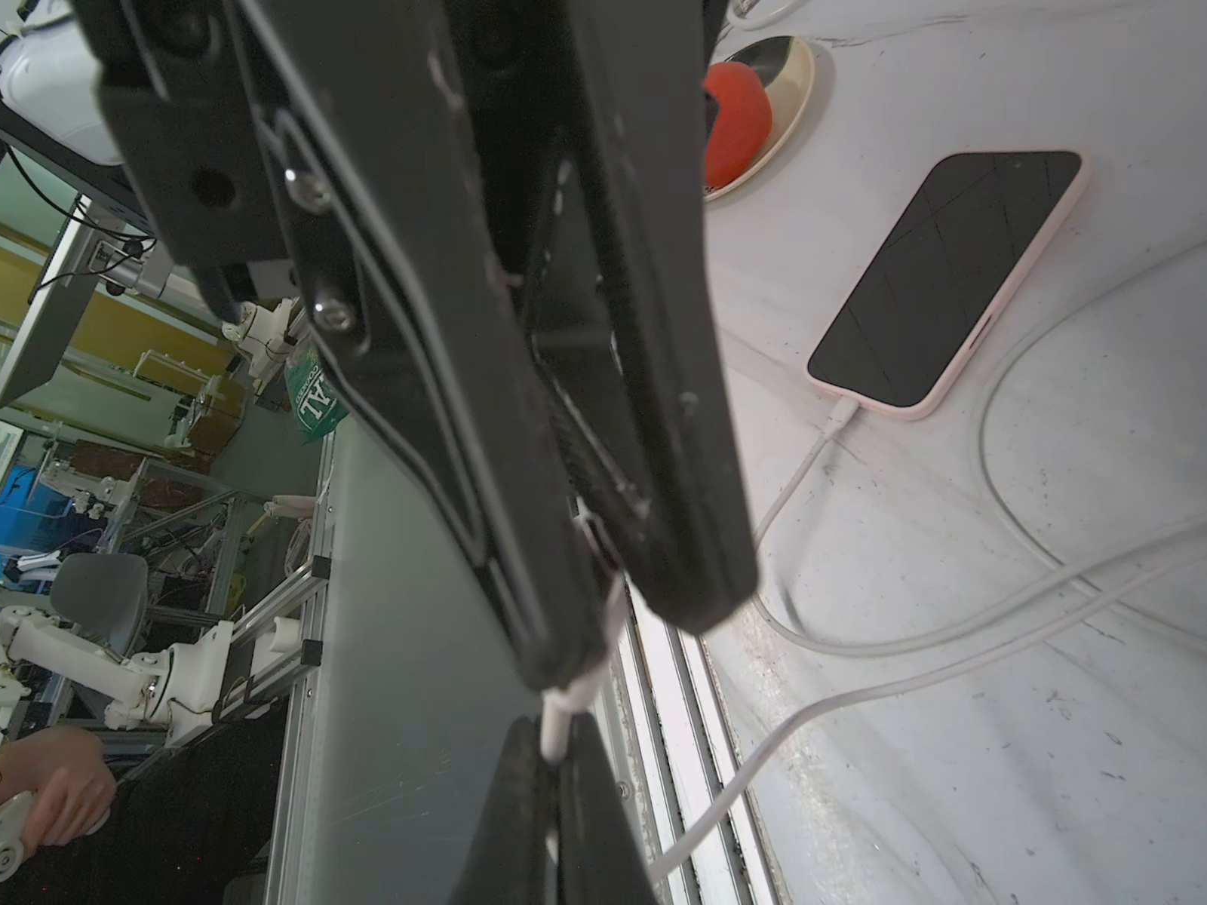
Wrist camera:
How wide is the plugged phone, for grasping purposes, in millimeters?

81 millimetres

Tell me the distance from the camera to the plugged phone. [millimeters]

284 millimetres

